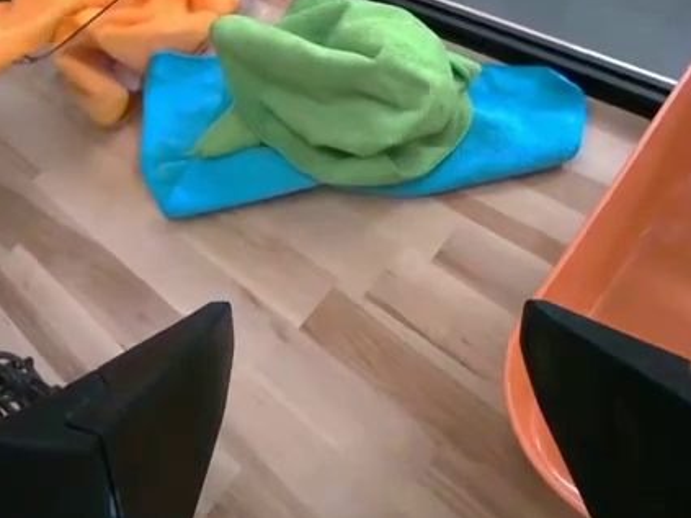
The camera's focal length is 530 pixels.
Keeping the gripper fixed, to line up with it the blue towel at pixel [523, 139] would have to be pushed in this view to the left.
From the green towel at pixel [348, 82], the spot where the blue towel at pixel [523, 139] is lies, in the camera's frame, 0.128 metres right, 0.032 metres down and 0.033 metres forward.
